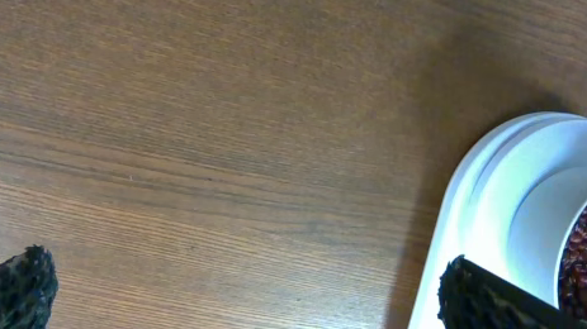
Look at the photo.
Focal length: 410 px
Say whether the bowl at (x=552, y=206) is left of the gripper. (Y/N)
N.
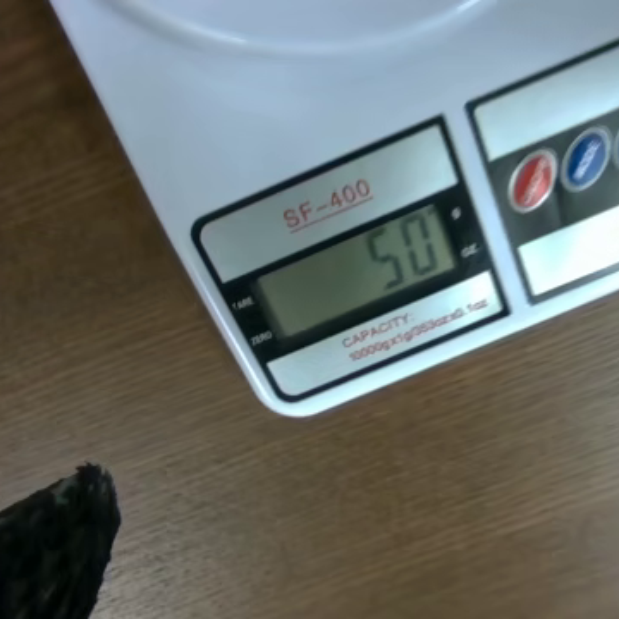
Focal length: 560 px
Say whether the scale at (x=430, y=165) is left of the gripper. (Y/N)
N.
